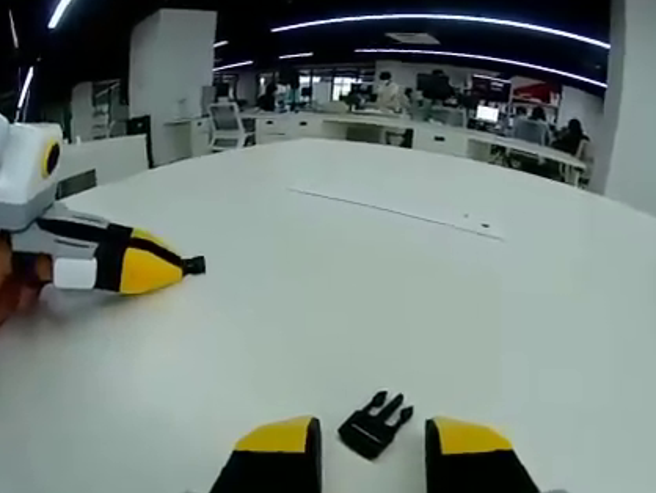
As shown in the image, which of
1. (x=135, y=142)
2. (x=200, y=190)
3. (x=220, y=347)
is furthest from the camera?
(x=135, y=142)

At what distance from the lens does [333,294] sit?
0.741 ft

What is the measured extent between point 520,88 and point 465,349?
18.403 ft

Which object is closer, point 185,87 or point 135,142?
point 135,142

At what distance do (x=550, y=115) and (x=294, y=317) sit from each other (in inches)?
221.37

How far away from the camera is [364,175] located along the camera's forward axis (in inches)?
23.30

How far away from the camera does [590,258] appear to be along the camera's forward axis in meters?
0.30

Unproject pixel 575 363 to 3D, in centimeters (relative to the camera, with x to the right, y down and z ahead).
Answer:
(15.0, 7.0, 15.3)

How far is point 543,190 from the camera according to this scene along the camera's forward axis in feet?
2.11

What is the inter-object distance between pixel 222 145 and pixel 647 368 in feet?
11.72

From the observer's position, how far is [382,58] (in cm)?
494.4

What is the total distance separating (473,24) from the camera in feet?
12.07

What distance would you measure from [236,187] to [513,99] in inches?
210.87

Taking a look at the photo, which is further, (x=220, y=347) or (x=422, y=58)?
(x=422, y=58)

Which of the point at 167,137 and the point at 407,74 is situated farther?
the point at 407,74

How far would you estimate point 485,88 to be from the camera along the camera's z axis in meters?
4.46

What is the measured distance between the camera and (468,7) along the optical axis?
326.9 cm

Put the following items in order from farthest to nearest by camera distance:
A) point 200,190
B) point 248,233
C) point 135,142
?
point 135,142 → point 200,190 → point 248,233

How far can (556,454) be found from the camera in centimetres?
10.0

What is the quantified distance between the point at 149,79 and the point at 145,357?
487.4 centimetres

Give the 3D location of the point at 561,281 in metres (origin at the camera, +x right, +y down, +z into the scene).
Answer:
(0.211, 0.028, 0.247)

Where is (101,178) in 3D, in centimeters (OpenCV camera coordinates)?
(-143.8, -45.9, 170.7)

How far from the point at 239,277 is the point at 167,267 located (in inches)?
2.23
